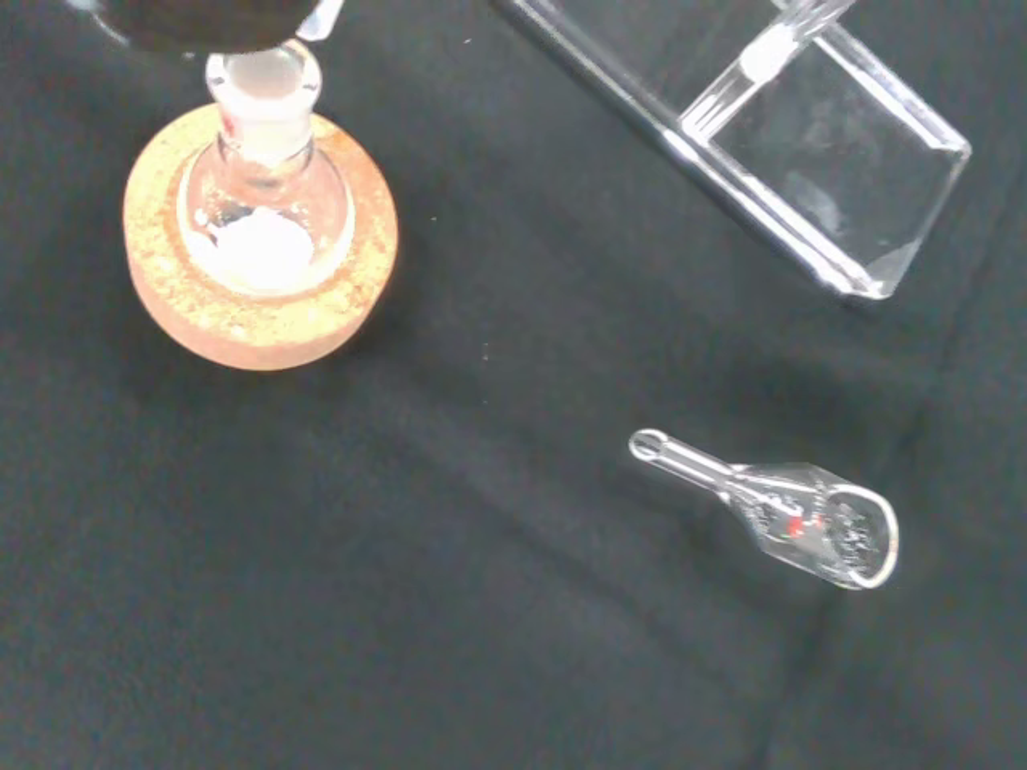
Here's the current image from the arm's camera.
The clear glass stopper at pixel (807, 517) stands 29 mm high.
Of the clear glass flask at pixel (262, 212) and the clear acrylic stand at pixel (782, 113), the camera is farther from the clear acrylic stand.
